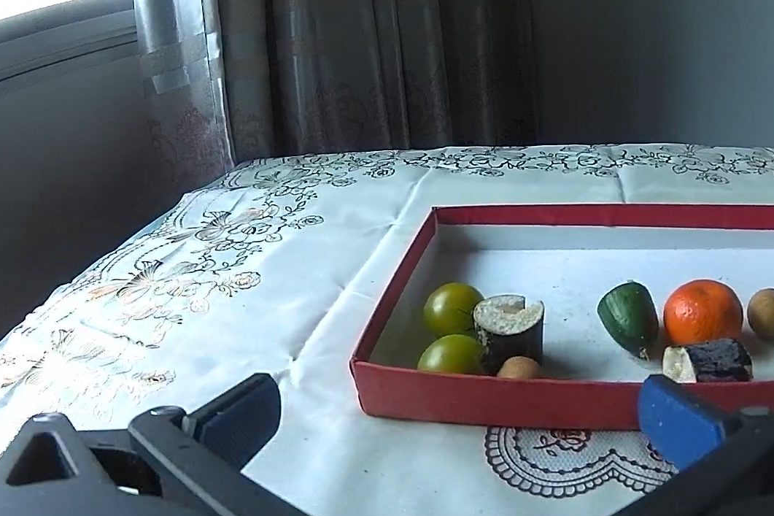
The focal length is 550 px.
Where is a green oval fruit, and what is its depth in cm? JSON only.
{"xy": [457, 352], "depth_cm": 24.4}
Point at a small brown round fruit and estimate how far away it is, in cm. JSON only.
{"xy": [769, 309], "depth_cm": 26.5}
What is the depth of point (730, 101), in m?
1.048
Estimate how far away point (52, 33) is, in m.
0.589
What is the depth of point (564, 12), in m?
1.199
